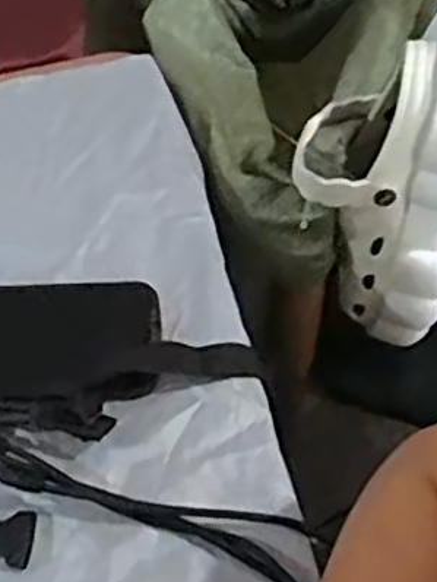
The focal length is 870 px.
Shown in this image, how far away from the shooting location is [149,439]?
0.509 meters

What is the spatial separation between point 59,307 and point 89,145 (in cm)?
13.6

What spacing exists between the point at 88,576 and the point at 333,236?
31.5 cm

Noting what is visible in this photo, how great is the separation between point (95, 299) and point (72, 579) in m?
0.172

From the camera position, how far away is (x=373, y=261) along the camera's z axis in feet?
2.195

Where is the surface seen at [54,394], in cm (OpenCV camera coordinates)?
(-9.7, 6.0, 51.4)

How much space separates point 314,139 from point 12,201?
216mm

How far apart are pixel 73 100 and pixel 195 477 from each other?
1.015ft

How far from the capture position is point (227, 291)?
57.2 centimetres

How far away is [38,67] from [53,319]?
24.3 cm

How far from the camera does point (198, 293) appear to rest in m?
0.569

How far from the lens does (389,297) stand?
68.7 cm

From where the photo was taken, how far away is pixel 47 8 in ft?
2.432

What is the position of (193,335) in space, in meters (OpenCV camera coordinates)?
(-0.016, 0.027, 0.549)

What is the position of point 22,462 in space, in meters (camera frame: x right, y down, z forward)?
(-0.109, 0.095, 0.484)

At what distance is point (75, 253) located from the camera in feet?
1.898

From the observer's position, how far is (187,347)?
534 millimetres

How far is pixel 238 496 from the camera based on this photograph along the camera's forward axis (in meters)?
0.491
